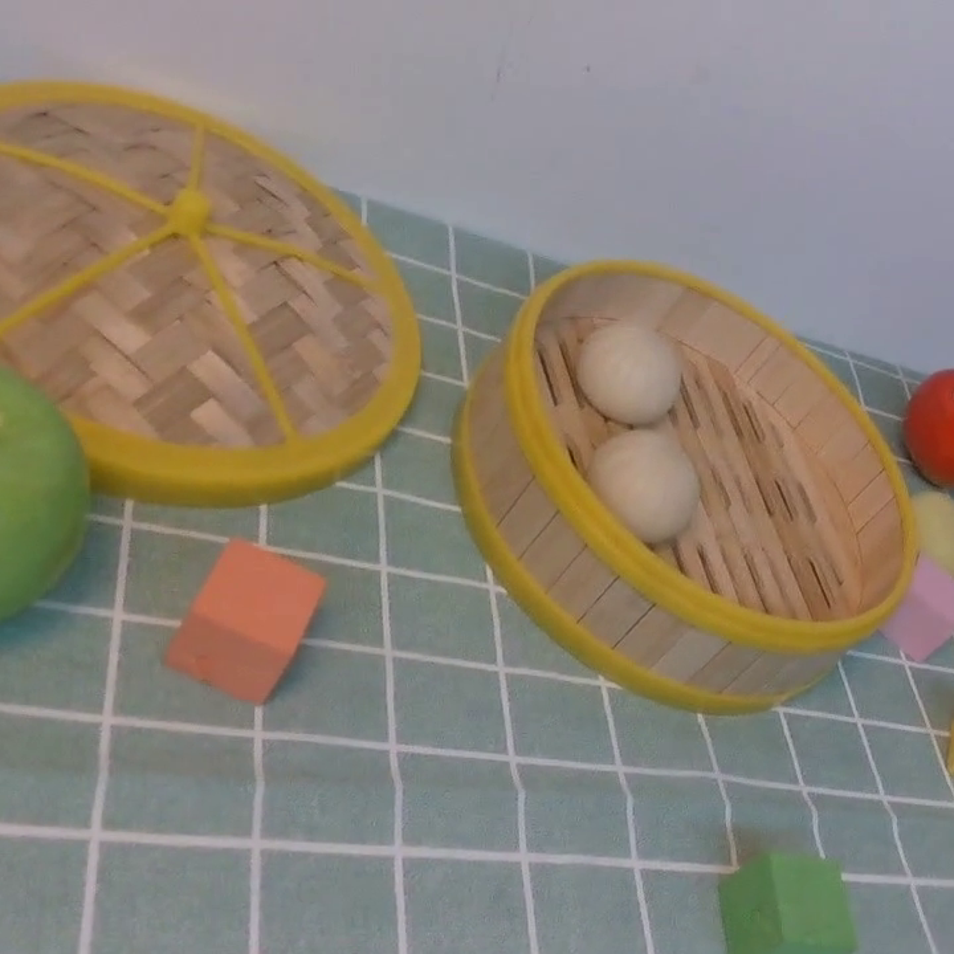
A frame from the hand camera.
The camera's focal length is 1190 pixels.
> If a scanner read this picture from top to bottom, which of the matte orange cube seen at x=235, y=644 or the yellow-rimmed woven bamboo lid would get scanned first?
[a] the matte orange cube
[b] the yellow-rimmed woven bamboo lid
b
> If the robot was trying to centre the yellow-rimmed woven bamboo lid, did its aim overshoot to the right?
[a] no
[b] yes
b
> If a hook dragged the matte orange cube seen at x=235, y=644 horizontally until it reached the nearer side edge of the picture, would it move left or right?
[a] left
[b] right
a
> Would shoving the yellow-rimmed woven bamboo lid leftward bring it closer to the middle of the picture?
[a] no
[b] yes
a
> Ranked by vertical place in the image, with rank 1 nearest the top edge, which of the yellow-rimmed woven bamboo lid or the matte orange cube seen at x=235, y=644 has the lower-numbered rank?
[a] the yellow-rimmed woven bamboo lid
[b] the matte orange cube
a
